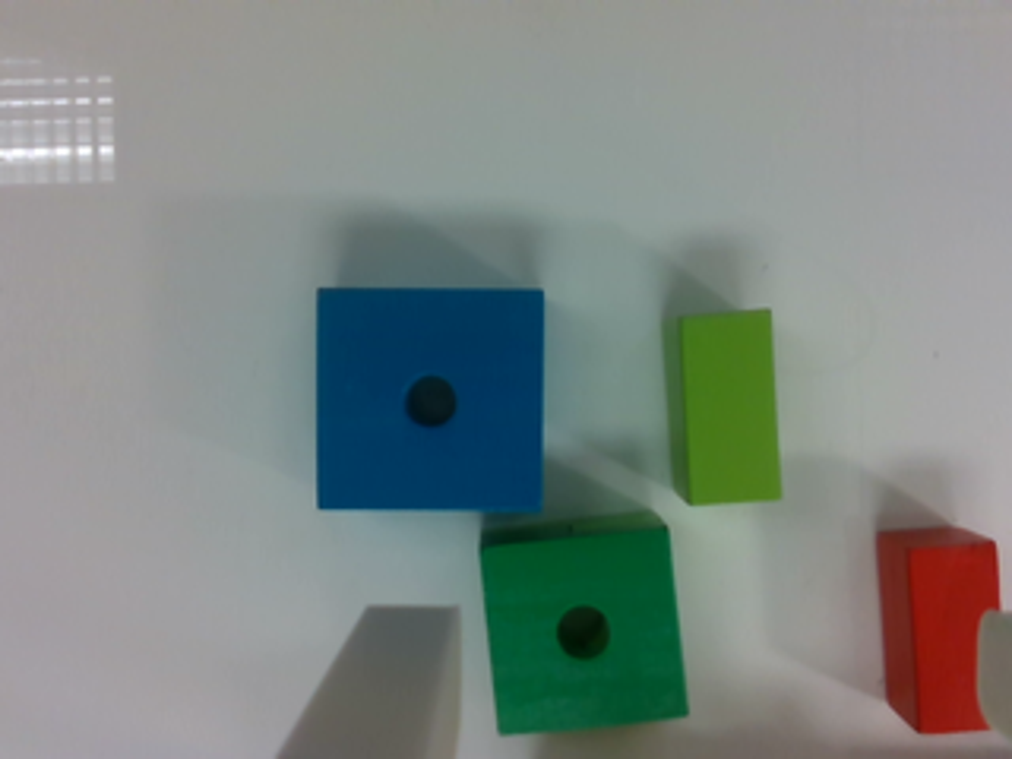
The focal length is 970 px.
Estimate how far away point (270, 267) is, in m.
0.33
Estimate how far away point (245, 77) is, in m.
0.32
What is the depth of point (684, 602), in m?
0.33
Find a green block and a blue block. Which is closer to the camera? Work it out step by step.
Green block: pixel (580, 608), depth ≈ 33.0 cm
Blue block: pixel (384, 339), depth ≈ 29.8 cm
Depths: 29.8 < 33.0
Answer: blue block
